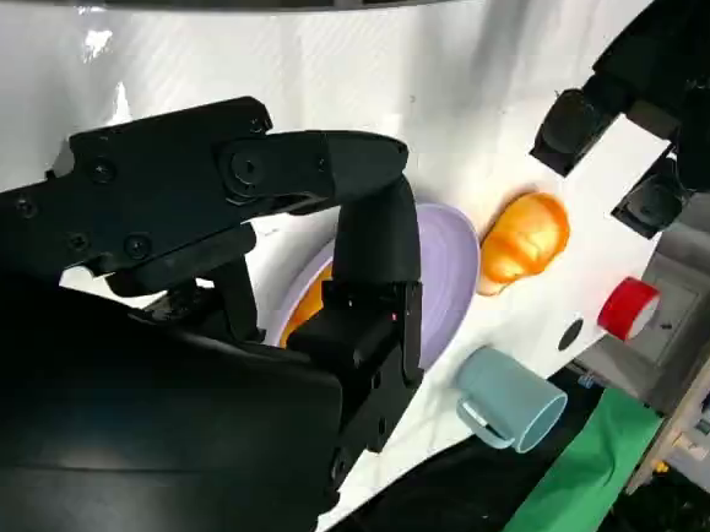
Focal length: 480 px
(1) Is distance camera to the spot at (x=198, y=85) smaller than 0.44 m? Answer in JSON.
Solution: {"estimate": true}
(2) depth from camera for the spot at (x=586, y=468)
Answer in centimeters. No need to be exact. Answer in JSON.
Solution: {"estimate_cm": 95}
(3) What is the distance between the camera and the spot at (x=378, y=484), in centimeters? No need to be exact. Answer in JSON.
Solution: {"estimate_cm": 54}
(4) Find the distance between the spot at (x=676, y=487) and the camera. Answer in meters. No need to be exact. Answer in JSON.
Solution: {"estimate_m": 3.24}
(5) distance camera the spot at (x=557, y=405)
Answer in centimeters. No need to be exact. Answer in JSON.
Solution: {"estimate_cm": 50}
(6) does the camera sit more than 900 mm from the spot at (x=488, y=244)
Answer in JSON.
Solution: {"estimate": false}
